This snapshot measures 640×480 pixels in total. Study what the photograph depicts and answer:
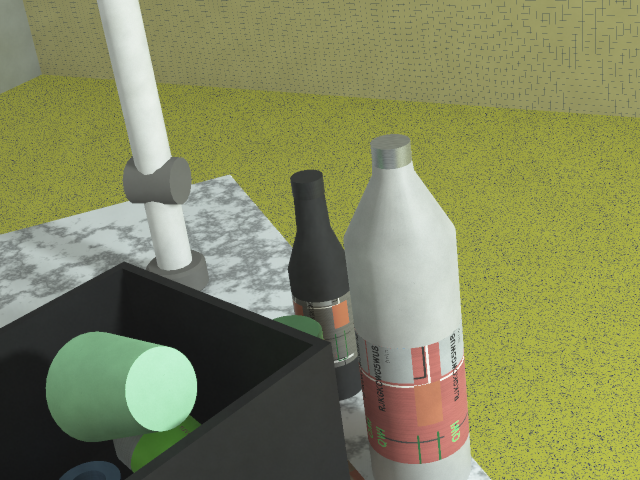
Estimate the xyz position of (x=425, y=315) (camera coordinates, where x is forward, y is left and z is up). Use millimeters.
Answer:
(767, -81, -58)

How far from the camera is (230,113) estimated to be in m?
4.076

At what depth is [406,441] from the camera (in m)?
0.821

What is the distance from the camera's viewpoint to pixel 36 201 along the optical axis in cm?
350.3

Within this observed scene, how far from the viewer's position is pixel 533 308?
2499 millimetres

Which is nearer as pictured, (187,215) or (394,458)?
(394,458)

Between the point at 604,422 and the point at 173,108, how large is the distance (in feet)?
8.637

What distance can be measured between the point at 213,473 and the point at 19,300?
63.8 centimetres

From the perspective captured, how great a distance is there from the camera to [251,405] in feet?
2.343

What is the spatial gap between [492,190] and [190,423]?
2.422 metres

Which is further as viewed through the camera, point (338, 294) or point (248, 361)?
point (338, 294)

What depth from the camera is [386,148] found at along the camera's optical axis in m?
0.735

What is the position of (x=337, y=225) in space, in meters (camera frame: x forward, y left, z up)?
(3.046, -0.053, 0.044)

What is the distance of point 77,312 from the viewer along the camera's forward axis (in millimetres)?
894

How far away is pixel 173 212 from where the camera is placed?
3.850ft

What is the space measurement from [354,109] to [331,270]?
3.064 meters

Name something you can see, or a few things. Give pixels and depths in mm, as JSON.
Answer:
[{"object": "cup", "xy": [118, 387], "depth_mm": 710}]

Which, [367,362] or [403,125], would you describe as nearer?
[367,362]
